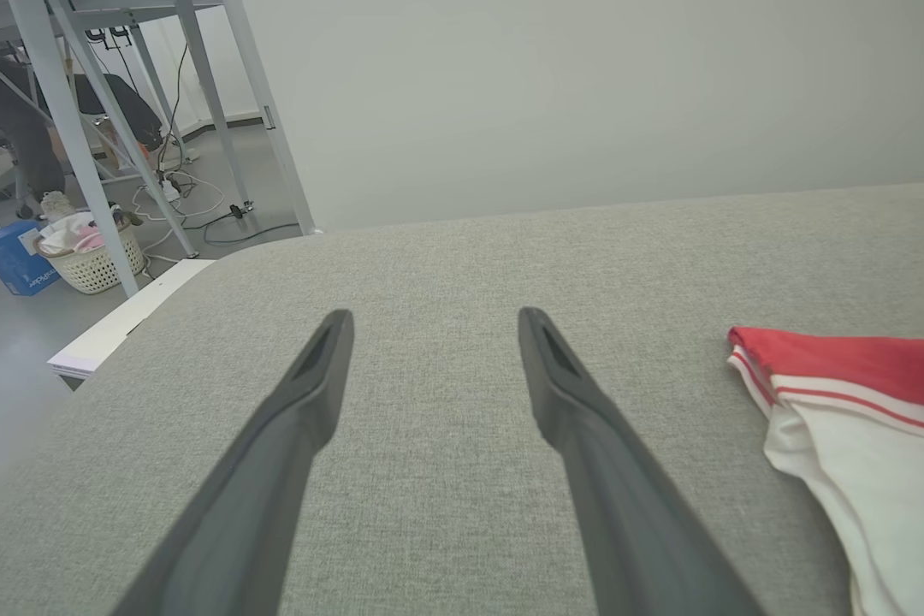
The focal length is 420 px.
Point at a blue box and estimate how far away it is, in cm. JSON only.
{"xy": [26, 270], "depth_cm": 132.6}
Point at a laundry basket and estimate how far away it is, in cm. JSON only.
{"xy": [86, 268], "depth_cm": 120.9}
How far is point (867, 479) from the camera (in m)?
0.154
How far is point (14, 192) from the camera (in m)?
2.299
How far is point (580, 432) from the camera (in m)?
0.072
